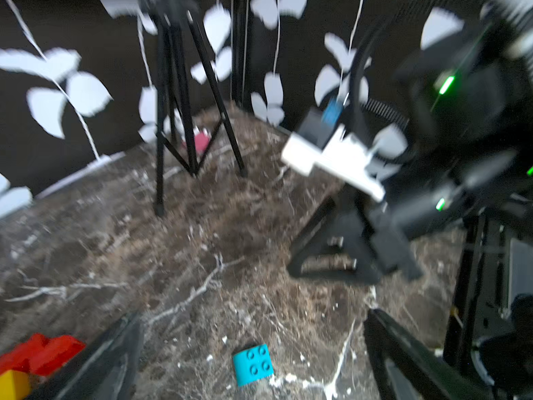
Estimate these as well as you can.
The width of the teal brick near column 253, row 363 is 4.9 centimetres.
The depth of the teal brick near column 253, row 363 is 30.0 centimetres.
